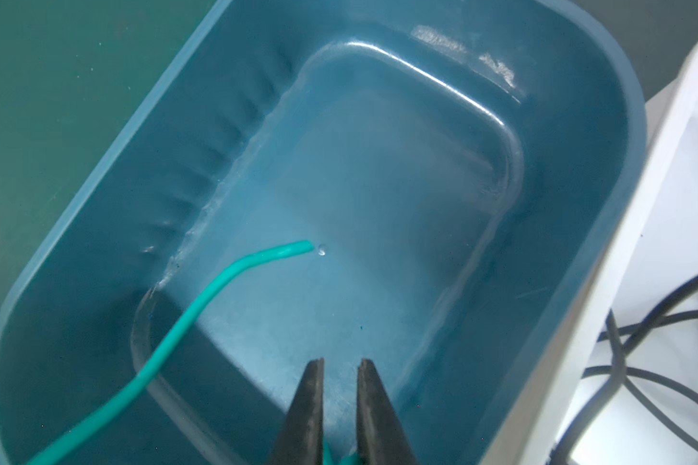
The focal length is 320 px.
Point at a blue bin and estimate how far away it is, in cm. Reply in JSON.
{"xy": [600, 66], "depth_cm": 11.1}
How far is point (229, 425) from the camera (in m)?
0.162
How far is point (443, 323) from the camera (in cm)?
15.4
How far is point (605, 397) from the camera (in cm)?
13.9
